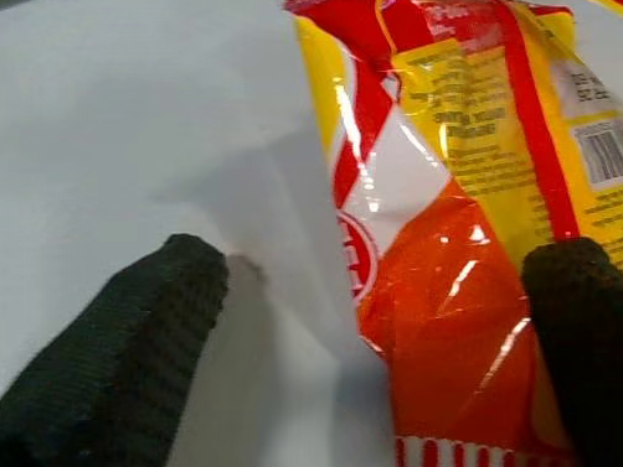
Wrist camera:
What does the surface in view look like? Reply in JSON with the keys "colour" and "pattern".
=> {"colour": "whitish grey", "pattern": "plain"}
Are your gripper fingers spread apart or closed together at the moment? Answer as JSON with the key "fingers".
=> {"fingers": "spread apart"}
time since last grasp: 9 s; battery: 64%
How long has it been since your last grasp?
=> It has been 9 seconds since my last grasp.
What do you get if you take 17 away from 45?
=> 28
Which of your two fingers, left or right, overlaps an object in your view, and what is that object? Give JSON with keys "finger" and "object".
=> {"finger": "right", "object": "shiny printed packet"}
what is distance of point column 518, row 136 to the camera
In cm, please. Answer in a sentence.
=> I'd say 10.4 centimetres.
